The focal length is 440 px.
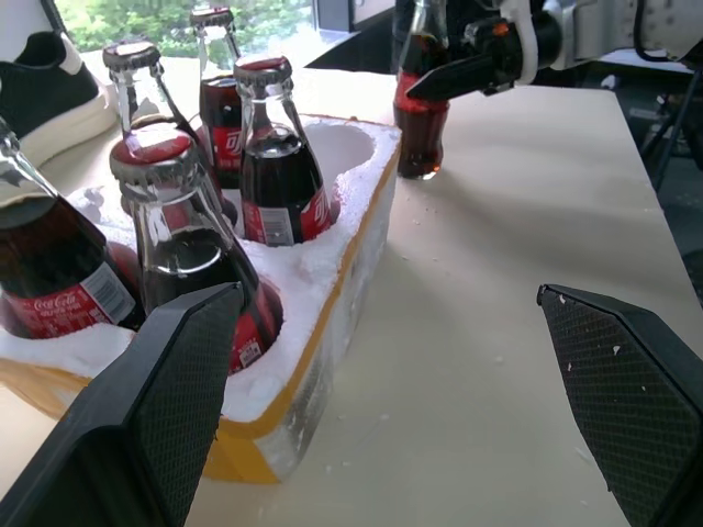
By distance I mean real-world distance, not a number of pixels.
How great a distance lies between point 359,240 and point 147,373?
0.196 meters

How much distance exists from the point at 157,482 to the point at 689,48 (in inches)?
18.01

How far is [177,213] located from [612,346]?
135mm

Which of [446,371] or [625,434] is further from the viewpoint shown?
[446,371]

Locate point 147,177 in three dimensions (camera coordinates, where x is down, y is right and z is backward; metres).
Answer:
(-0.028, -0.065, -0.138)

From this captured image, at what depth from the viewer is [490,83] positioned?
1.176ft

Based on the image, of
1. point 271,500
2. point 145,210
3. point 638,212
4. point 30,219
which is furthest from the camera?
point 638,212

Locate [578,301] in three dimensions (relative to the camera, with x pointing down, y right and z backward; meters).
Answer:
(0.007, 0.045, -0.085)

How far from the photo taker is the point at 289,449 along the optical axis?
0.206 metres

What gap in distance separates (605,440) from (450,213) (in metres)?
0.343

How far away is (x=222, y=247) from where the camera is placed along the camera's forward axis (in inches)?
6.59

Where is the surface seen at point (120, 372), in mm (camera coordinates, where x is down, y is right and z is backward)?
(16, -34, -64)

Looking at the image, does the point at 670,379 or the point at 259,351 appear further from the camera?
the point at 259,351

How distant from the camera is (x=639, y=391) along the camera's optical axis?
6.7 cm

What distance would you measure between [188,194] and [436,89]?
0.281 metres

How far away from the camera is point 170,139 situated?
14.6 centimetres

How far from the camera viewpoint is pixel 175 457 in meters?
0.067

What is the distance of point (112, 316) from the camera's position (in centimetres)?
20.9

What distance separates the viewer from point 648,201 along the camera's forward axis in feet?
1.370

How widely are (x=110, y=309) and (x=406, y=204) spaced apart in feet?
0.927

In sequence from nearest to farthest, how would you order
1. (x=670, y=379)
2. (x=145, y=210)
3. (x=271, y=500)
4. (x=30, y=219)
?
1. (x=670, y=379)
2. (x=145, y=210)
3. (x=30, y=219)
4. (x=271, y=500)

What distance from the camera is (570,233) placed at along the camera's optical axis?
1.250ft

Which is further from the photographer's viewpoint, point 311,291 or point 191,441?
point 311,291
